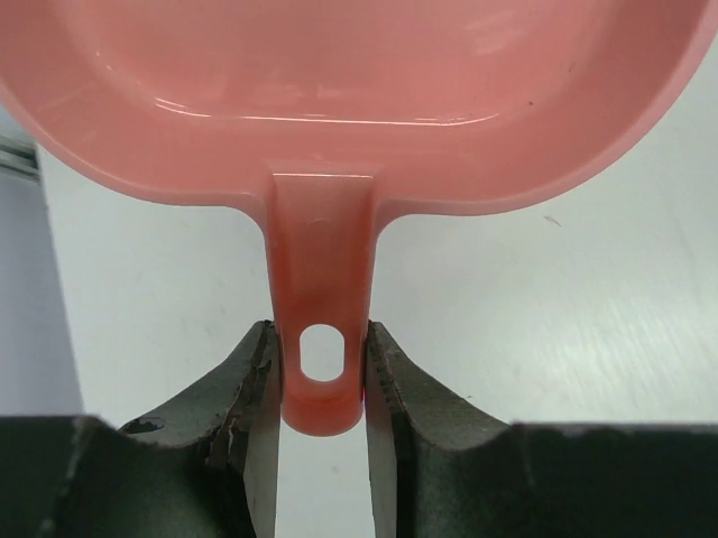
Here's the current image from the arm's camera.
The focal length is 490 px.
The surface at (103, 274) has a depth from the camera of 51.4cm.
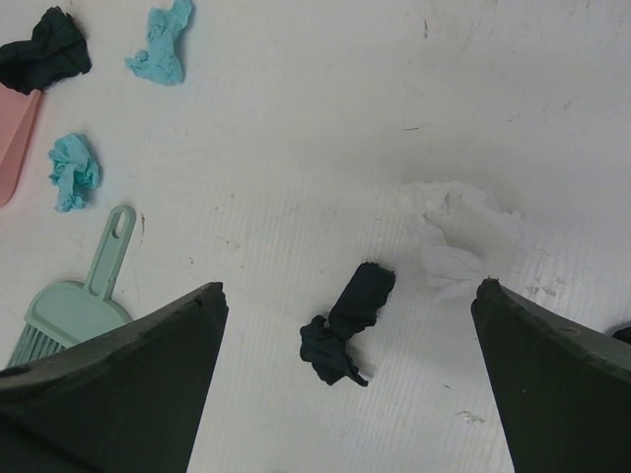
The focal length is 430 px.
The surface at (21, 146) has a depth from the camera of 39.9cm.
